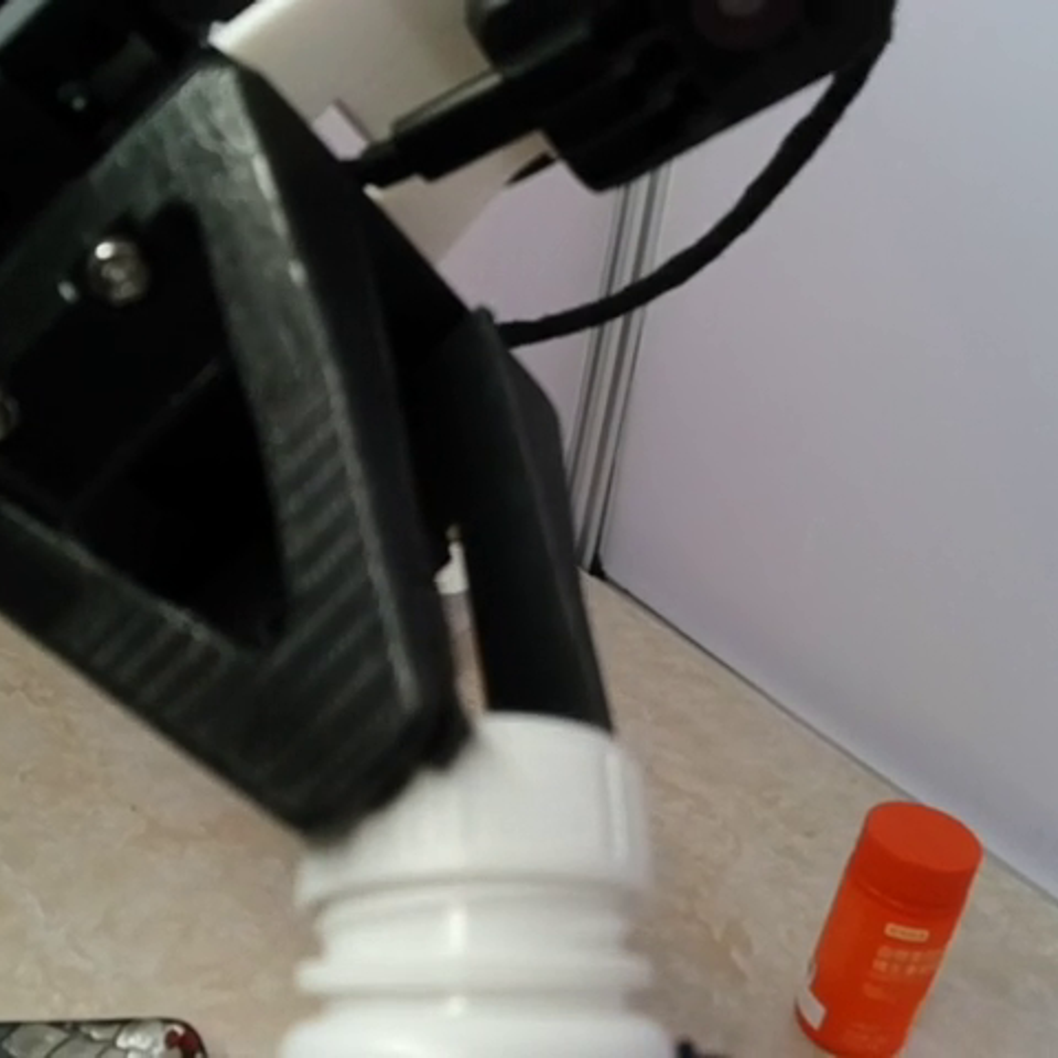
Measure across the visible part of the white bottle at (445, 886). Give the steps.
Actual span ≈ 2.7 cm
Edges: (300, 886), (646, 886)
Span in pixels = 646 - 300 = 346 px
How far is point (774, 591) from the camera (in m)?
0.826
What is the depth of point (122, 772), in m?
0.584
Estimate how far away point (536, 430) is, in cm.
14.3
